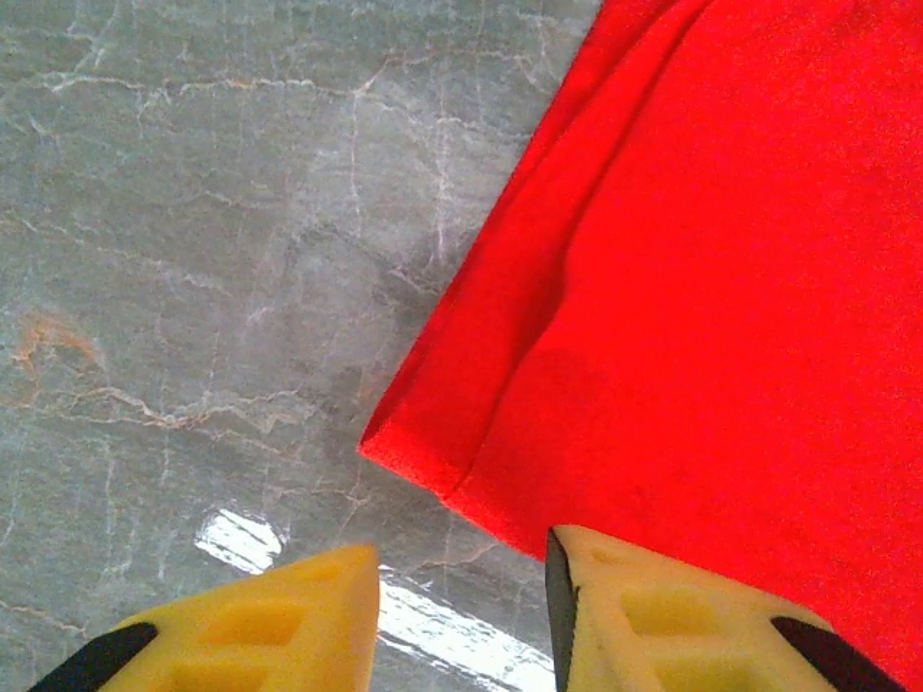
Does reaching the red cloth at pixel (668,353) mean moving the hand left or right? Right, as far as I can tell.
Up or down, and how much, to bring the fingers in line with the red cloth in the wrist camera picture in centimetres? A correction of 1.6 cm up.
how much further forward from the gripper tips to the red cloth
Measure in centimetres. 4.4 cm.
